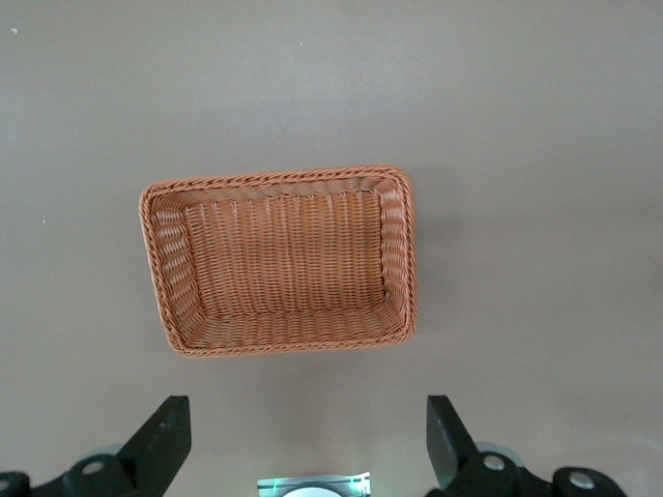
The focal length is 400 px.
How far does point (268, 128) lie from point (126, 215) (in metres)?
0.236

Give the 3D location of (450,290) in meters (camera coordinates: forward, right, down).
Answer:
(0.594, 0.171, 0.055)

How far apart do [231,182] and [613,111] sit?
51.1cm

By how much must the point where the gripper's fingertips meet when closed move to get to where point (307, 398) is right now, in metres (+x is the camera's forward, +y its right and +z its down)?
(0.474, -0.034, 0.169)

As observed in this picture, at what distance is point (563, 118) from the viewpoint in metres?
0.533

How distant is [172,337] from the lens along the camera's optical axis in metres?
0.543

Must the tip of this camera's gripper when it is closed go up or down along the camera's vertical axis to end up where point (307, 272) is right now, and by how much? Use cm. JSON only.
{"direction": "up", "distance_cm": 3.3}

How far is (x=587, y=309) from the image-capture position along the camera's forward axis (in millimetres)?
602

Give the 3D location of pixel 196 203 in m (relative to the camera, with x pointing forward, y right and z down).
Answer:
(0.549, -0.189, -0.068)

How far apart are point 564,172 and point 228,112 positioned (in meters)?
0.464

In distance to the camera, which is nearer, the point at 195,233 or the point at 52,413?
the point at 195,233

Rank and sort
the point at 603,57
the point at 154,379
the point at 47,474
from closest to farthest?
the point at 603,57
the point at 154,379
the point at 47,474

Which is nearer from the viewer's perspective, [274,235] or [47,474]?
[274,235]

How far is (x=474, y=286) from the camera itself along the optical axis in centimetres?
59.2

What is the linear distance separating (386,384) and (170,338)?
332 mm

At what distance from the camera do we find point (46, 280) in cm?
58.5

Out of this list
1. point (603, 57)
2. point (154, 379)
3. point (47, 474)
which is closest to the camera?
point (603, 57)

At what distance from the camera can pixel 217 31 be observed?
1.652 ft

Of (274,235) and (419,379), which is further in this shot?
(419,379)

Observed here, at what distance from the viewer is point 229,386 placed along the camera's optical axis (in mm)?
633

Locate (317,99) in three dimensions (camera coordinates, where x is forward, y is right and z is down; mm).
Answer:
(525, -23, -201)

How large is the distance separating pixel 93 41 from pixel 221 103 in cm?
17.4

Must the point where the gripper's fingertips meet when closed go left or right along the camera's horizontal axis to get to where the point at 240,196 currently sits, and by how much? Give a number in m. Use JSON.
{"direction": "left", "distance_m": 0.115}

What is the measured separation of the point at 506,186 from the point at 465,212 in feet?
0.213

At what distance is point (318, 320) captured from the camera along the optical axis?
58.3 cm

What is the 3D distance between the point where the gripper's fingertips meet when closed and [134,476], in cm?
7.0

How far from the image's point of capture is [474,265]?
23.00 inches
